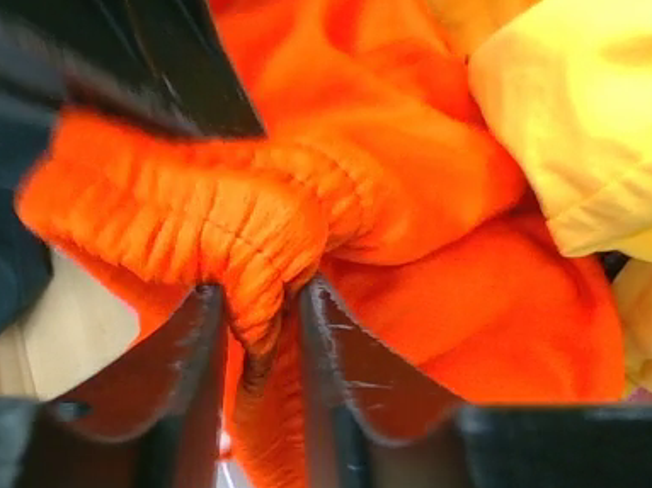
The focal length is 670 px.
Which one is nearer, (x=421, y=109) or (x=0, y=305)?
(x=421, y=109)

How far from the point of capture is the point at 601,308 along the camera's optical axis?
0.636 ft

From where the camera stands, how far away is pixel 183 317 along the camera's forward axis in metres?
0.117

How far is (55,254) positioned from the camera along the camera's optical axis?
0.536 metres

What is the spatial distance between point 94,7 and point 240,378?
88 millimetres

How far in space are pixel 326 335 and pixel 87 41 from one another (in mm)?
85

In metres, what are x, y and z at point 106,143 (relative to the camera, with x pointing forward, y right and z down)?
(0.140, -0.048, -0.022)

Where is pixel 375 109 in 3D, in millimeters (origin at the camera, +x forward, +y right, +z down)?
(173, 13, -35)

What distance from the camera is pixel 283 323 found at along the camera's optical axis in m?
0.135

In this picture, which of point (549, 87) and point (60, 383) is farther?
point (549, 87)

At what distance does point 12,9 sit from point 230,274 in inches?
2.74

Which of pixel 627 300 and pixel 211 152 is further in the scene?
pixel 627 300

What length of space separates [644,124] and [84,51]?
0.398 ft

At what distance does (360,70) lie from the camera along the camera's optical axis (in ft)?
0.600

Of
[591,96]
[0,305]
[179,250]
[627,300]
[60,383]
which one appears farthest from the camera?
[0,305]

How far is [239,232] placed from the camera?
0.422ft

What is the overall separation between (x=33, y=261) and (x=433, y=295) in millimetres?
432

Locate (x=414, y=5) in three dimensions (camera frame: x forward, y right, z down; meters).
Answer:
(0.197, 0.026, -0.071)

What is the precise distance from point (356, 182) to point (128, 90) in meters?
0.056

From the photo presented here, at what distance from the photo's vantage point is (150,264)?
13.0cm

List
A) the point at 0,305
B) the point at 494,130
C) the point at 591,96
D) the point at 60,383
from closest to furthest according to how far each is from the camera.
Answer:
1. the point at 60,383
2. the point at 591,96
3. the point at 494,130
4. the point at 0,305

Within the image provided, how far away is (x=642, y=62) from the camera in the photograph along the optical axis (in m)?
0.147

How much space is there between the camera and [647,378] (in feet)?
0.787
